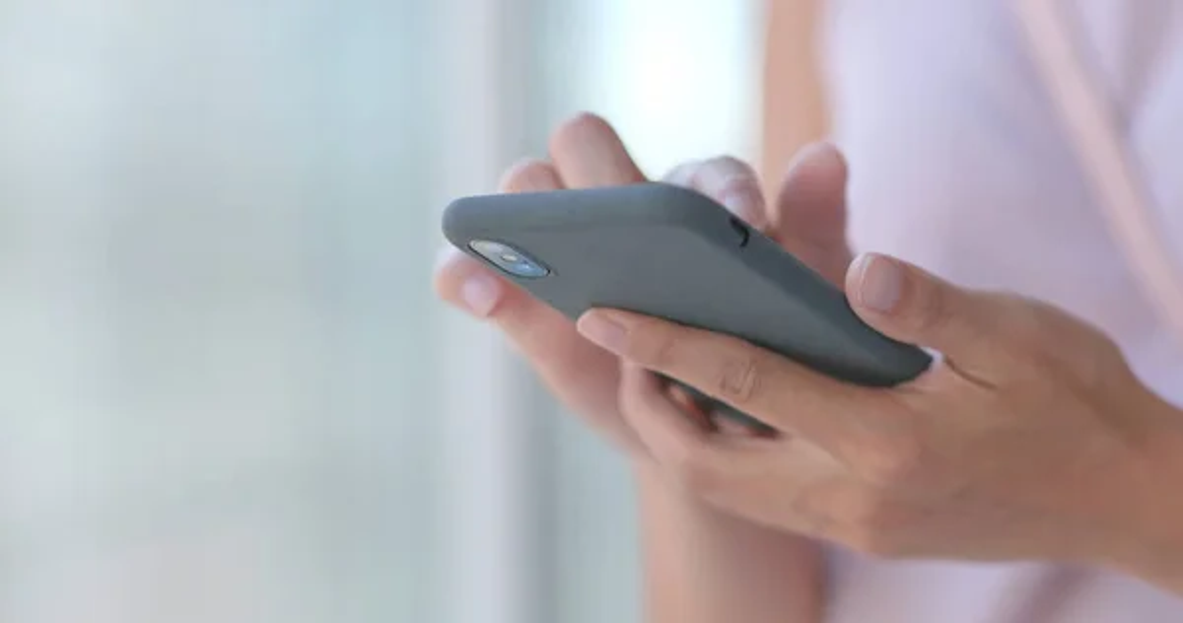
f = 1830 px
Operator: Find the depth of the phone camera lens at pixel (x=509, y=259).
(a) 30.8 centimeters
(b) 50.8 centimeters
Robot: b
Operator: Compute the depth of the smartphone at pixel (x=677, y=275) in camera coordinates.
(a) 49.5 centimeters
(b) 25.8 centimeters
Robot: a
Operator: Check whether the distance from the camera to the point at (x=898, y=377) is below 100 centimeters.
(a) No
(b) Yes
Robot: b
Operator: How much distance lies between the smartphone at pixel (x=677, y=275) and the phone camera lens at pixel (x=509, y=259), point to point?
(a) 7.0 centimeters
(b) 4.8 centimeters
Robot: b
